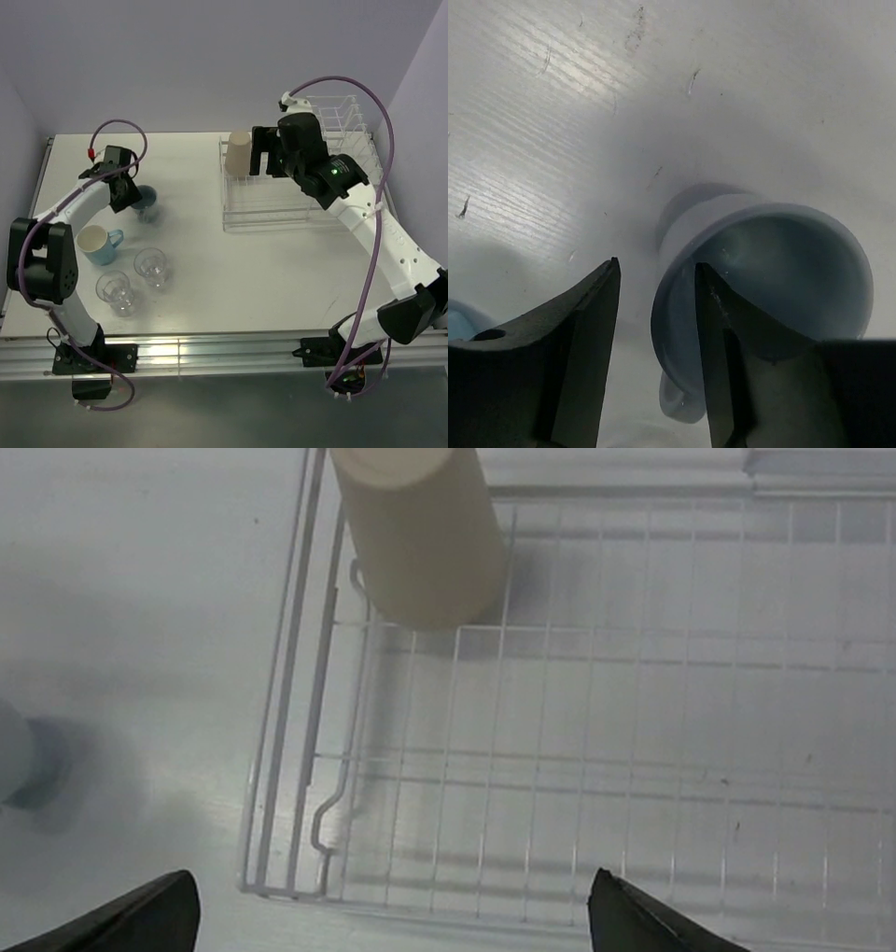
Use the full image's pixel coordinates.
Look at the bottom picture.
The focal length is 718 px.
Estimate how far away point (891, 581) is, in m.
0.436
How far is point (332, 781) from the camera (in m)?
0.470
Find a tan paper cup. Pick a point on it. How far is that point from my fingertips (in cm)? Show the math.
Where the fingertips would meet: at (389, 893), depth ≈ 14.9 cm
Tan paper cup: at (416, 499), depth ≈ 31.9 cm
Ahead = object depth - fingertip depth = 31.9 - 14.9 = 17.0 cm
Right of the fingertips ≈ 0.6 cm
Down from the fingertips ≈ -15.5 cm
Distance = sqrt(ahead^2 + right^2 + down^2) = sqrt(17.0^2 + 0.6^2 + (-15.5)^2) = 23.0 cm
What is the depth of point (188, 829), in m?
0.481
